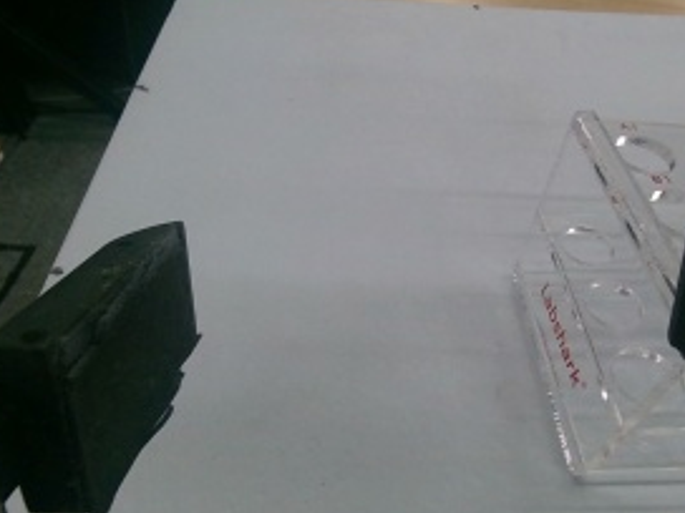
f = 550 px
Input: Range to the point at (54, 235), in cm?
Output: 116.5 cm
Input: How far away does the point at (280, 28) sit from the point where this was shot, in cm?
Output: 33.5 cm
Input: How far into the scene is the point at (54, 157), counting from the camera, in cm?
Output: 133.3 cm
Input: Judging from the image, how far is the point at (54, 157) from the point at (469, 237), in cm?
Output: 135.5 cm
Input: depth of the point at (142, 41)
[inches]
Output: 52.5 in
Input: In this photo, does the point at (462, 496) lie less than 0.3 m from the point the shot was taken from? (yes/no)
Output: Yes
